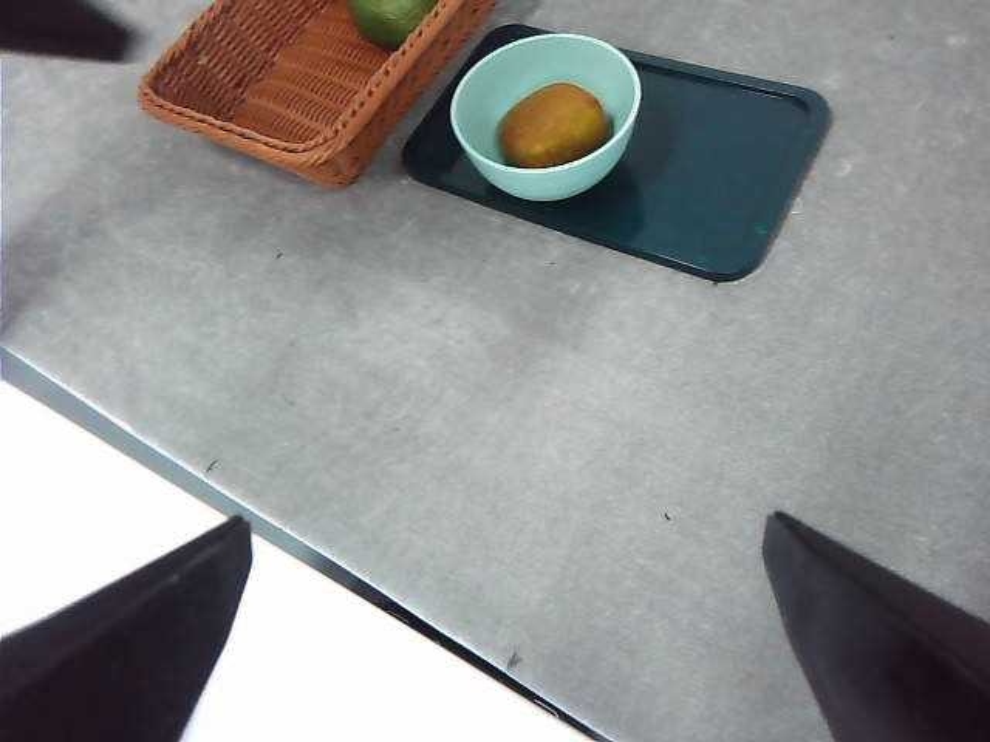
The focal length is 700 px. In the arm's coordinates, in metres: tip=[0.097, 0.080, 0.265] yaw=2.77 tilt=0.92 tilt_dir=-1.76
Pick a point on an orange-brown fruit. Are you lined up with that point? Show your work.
Orange-brown fruit: pixel (554, 124)
Where the gripper would land, going straight down: (623, 689)
Gap right in the picture: about -0.016 m
Gap up in the picture: about 0.323 m
Picture right, in the arm's axes = (cos(yaw), sin(yaw)) = (cos(2.77), sin(2.77)) = (-0.932, 0.363)
Picture up, in the arm's axes = (-sin(yaw), cos(yaw)) = (-0.363, -0.932)
Move = gap right * picture right + gap up * picture up = -0.016 * (-0.932, 0.363) + 0.323 * (-0.363, -0.932) = (-0.102, -0.307) m
Target = tip + move = (0.097, 0.080) + (-0.102, -0.307) = (-0.005, -0.227) m
Distance to move = sqrt((-0.102)^2 + (-0.307)^2) = 0.324 m
Lined up (within 0.02 m)? 0.324 >= 0.02, so no
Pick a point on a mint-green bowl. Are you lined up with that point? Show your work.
Mint-green bowl: pixel (526, 70)
Where the gripper would land, going straight down: (623, 689)
Gap right in the picture: about -0.035 m
Gap up in the picture: about 0.384 m
Picture right, in the arm's axes = (cos(yaw), sin(yaw)) = (cos(2.77), sin(2.77)) = (-0.932, 0.363)
Picture up, in the arm's axes = (-sin(yaw), cos(yaw)) = (-0.363, -0.932)
Move = gap right * picture right + gap up * picture up = -0.035 * (-0.932, 0.363) + 0.384 * (-0.363, -0.932) = (-0.107, -0.371) m
Target = tip + move = (0.097, 0.080) + (-0.107, -0.371) = (-0.010, -0.291) m
Distance to move = sqrt((-0.107)^2 + (-0.371)^2) = 0.386 m
Lined up (within 0.02 m)? 0.386 >= 0.02, so no
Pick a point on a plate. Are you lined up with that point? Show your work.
Plate: pixel (720, 172)
Where the gripper would land, going straight down: (623, 689)
Gap right in the picture: about 0.086 m
Gap up in the picture: about 0.309 m
Picture right, in the arm's axes = (cos(yaw), sin(yaw)) = (cos(2.77), sin(2.77)) = (-0.932, 0.363)
Picture up, in the arm's axes = (-sin(yaw), cos(yaw)) = (-0.363, -0.932)
Move = gap right * picture right + gap up * picture up = 0.086 * (-0.932, 0.363) + 0.309 * (-0.363, -0.932) = (-0.192, -0.257) m
Target = tip + move = (0.097, 0.080) + (-0.192, -0.257) = (-0.095, -0.177) m
Distance to move = sqrt((-0.192)^2 + (-0.257)^2) = 0.321 m
Lined up (within 0.02 m)? 0.321 >= 0.02, so no
